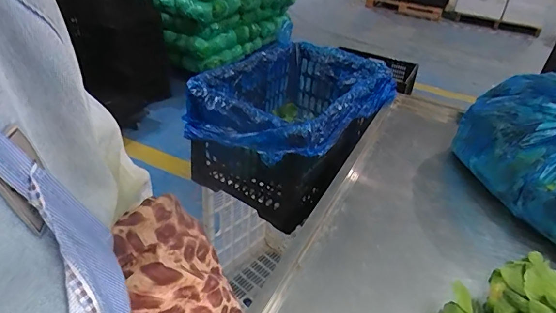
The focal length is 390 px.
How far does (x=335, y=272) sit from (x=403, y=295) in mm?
97

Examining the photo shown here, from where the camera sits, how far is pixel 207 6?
7.247ft

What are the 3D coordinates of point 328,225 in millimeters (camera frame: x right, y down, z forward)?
(82, 112, 628)

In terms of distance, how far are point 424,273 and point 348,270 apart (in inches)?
4.37

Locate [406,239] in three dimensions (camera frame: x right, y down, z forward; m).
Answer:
(0.208, 0.134, 0.626)

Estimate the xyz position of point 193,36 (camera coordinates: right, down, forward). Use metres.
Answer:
(-0.513, -0.733, 2.384)

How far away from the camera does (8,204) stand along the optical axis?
7.17 inches

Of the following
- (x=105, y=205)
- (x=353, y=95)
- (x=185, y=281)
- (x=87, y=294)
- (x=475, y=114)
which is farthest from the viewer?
(x=353, y=95)

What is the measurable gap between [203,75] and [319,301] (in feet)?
1.99

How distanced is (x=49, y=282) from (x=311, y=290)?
1.325 feet

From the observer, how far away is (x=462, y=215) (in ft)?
2.22

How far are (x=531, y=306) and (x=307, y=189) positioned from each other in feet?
2.11

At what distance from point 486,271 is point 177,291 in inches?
18.51

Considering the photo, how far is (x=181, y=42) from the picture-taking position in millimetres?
2442

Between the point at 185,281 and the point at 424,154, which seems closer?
the point at 185,281

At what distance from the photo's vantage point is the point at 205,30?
93.11 inches

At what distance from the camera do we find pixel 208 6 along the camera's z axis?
2.22 meters

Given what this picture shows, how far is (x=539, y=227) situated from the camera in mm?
636

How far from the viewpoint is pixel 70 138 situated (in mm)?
226

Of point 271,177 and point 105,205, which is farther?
point 271,177

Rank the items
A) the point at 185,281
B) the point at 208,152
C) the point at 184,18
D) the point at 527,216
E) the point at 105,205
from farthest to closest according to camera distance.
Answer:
the point at 184,18 > the point at 208,152 > the point at 527,216 > the point at 185,281 > the point at 105,205

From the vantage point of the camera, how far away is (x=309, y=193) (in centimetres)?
102.1
